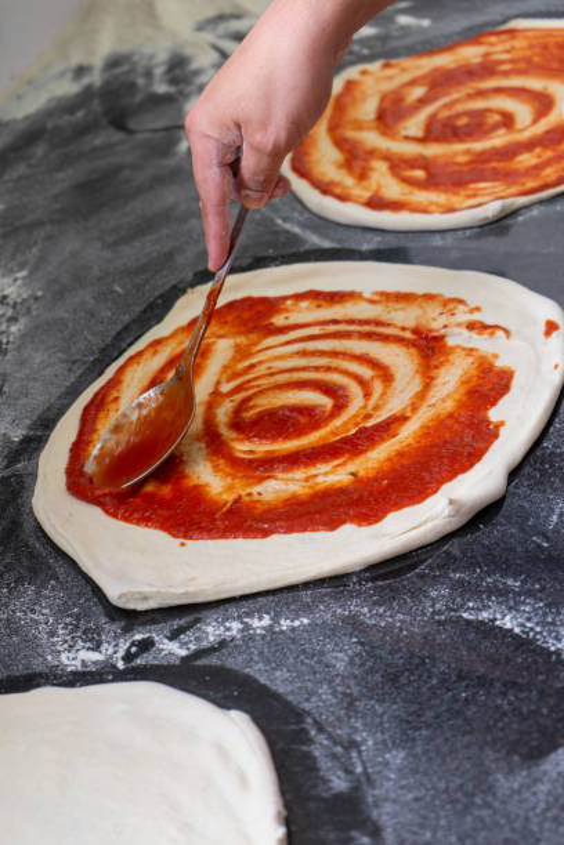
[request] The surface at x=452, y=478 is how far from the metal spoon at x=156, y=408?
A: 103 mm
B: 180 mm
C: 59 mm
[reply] B
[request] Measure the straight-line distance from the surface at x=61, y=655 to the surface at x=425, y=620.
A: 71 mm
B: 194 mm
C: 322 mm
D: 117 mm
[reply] B
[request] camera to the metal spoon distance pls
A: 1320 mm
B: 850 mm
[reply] B
